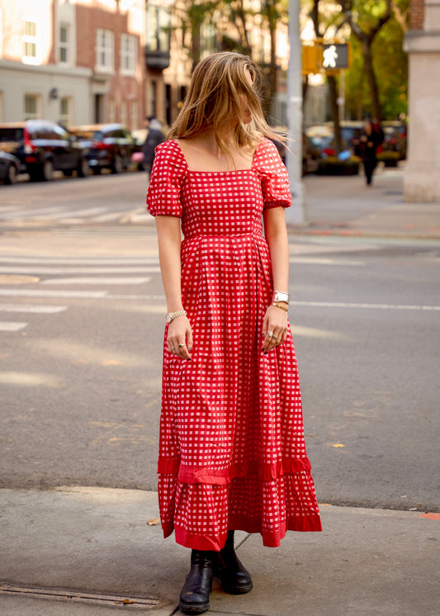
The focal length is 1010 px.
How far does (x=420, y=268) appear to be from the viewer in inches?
485

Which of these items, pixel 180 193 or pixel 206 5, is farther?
pixel 206 5

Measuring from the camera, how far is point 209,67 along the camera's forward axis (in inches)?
132

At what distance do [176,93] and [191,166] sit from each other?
6031 centimetres

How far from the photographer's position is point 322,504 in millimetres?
4488

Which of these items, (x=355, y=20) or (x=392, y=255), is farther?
(x=355, y=20)

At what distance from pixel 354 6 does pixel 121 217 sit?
2042 centimetres

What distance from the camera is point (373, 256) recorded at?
13.7 meters

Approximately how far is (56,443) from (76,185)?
2658 centimetres

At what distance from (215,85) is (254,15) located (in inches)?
1343

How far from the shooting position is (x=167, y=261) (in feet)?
11.3

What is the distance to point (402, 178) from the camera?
108 ft

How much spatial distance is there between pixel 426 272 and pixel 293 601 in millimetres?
8934

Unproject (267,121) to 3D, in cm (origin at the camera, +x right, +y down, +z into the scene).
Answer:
(18, -71, 381)

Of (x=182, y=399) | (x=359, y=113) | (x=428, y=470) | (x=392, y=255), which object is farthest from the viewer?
(x=359, y=113)

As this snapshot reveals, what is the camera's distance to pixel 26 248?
14648mm

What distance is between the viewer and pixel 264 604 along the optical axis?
3463 mm

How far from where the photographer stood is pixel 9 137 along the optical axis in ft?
106

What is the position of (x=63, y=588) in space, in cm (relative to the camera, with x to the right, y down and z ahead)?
(-56, 101, 362)

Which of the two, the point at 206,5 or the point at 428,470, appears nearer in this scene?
the point at 428,470

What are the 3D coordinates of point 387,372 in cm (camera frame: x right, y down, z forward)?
(117, 45, 704)

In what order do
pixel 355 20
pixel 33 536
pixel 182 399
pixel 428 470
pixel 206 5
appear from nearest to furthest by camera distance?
pixel 182 399 < pixel 33 536 < pixel 428 470 < pixel 206 5 < pixel 355 20

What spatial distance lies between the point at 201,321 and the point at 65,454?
7.07 ft
